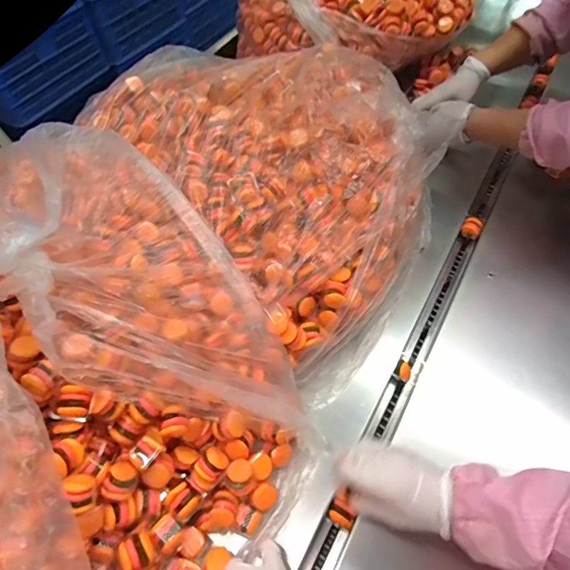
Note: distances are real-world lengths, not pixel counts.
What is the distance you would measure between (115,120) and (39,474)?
52.6 centimetres

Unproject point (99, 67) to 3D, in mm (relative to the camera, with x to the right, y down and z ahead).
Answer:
(-894, -1046, 2019)

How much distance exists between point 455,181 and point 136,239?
25.91 inches

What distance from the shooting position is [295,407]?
20.09 inches

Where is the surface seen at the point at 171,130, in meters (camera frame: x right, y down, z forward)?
(-0.177, -0.241, 0.655)

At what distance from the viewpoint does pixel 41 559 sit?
352 millimetres

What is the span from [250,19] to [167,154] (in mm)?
463

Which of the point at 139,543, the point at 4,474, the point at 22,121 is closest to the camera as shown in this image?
the point at 4,474

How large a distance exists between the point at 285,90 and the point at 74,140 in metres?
0.33

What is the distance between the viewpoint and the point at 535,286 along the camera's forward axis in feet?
2.18

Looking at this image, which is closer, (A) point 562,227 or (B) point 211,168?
(B) point 211,168

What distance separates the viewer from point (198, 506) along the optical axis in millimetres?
476

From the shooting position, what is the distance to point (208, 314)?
506 millimetres

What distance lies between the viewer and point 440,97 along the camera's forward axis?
862 mm

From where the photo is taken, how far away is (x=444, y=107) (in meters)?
0.78

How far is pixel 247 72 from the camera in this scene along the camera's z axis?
0.73 metres

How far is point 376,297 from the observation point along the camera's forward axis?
58.0 cm

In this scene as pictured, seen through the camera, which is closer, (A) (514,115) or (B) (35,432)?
(B) (35,432)

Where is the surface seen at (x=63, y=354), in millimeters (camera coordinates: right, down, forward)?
(-218, 68, 414)

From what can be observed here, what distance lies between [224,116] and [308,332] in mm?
347

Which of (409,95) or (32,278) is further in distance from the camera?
(409,95)

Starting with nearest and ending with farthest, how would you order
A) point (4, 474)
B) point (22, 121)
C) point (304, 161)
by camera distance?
1. point (4, 474)
2. point (304, 161)
3. point (22, 121)

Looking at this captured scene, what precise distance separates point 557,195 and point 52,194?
0.82 m
